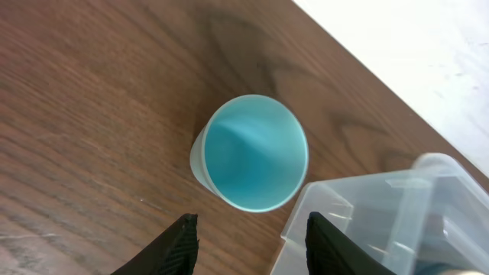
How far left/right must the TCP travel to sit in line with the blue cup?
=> Right: 4 mm.
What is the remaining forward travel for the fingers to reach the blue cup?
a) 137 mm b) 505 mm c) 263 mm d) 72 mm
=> a) 137 mm
